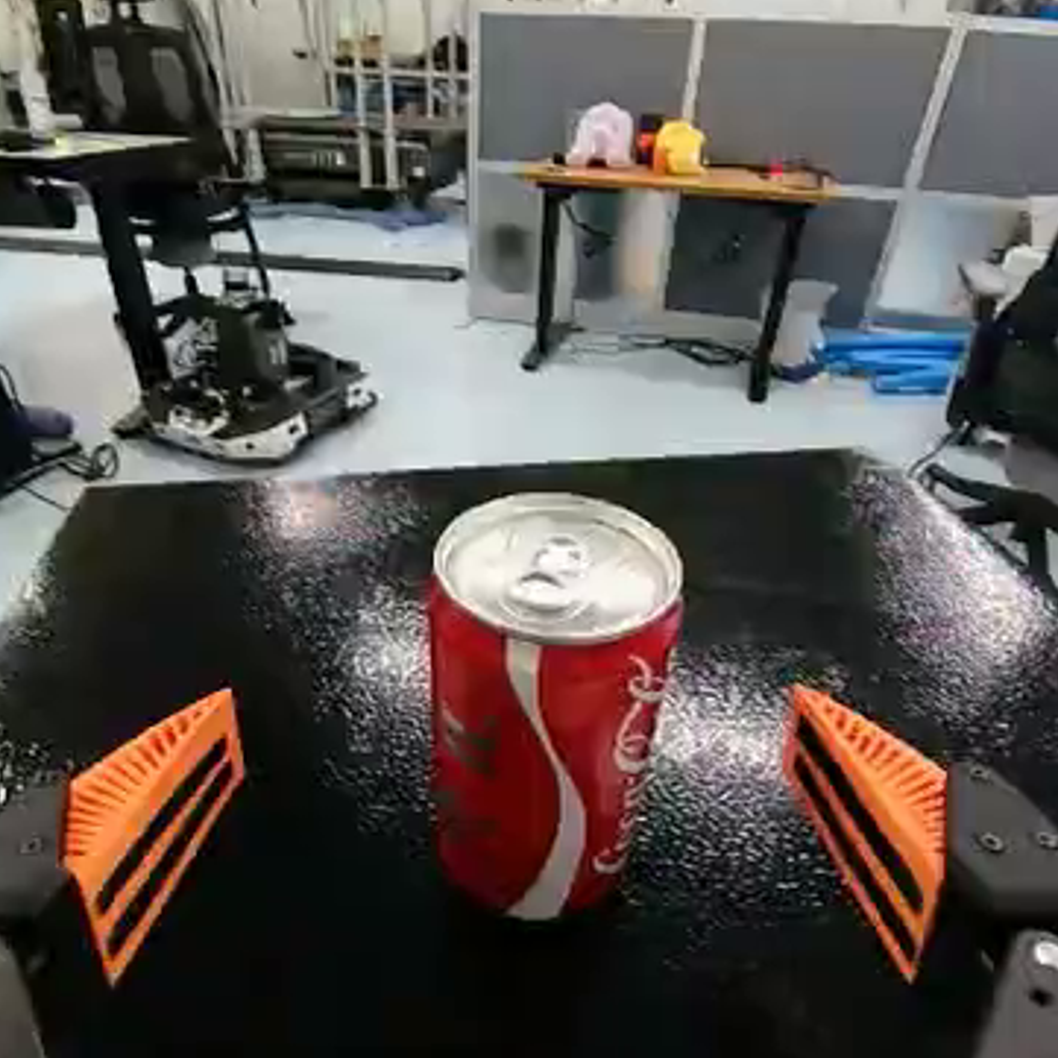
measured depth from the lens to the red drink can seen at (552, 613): 146 mm
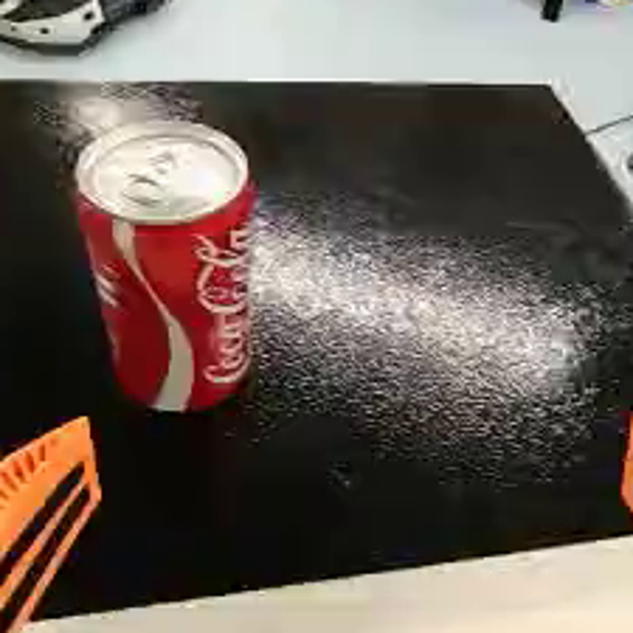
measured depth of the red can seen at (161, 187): 222 mm
